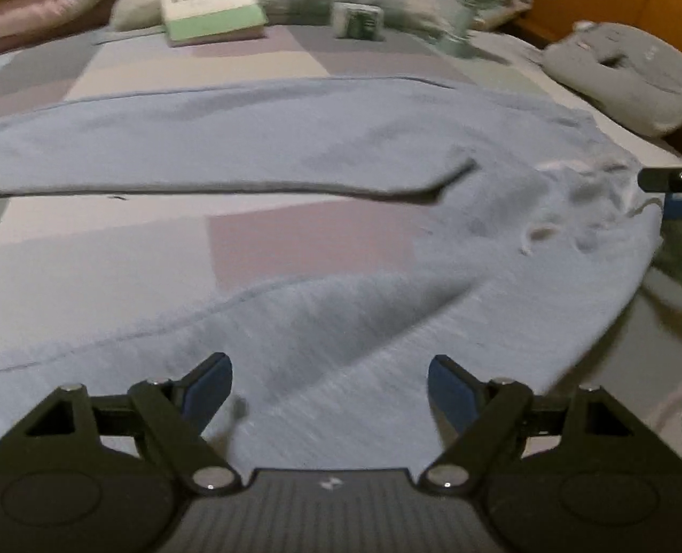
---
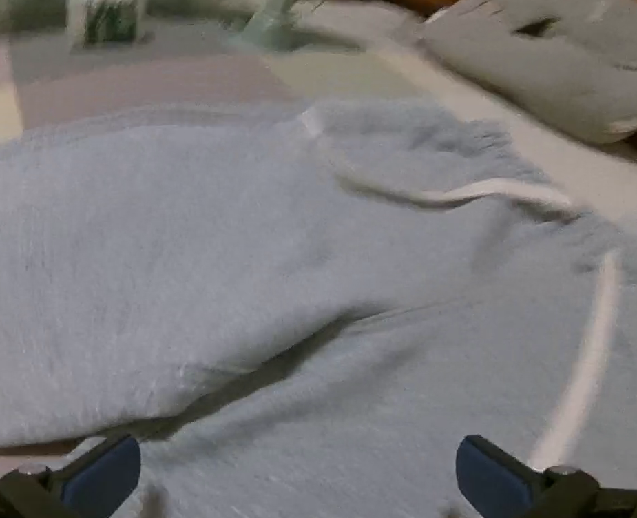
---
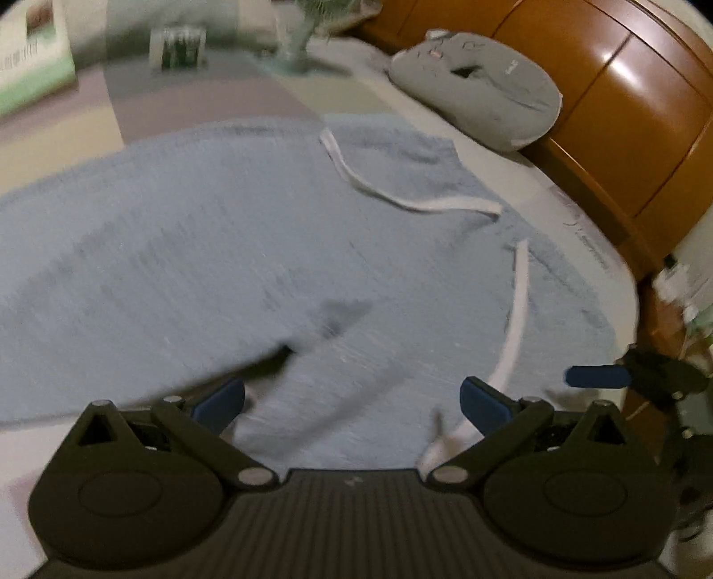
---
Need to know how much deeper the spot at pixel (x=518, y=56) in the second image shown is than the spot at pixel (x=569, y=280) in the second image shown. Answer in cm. My estimate is 29.0 centimeters.
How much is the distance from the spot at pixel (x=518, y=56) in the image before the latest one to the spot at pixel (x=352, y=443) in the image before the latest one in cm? Just about 56.6 centimeters.
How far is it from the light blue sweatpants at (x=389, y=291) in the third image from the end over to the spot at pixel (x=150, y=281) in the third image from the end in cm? About 13.9 centimeters apart.
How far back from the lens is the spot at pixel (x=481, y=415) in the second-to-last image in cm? Depth: 20.6 centimeters.
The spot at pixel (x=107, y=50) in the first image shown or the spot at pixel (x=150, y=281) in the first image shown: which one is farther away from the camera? The spot at pixel (x=107, y=50) in the first image shown, by depth.
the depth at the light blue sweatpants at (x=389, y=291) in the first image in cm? It's roughly 19.7 centimeters from the lens.
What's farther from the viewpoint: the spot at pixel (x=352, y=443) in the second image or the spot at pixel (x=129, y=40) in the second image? The spot at pixel (x=129, y=40) in the second image is more distant.
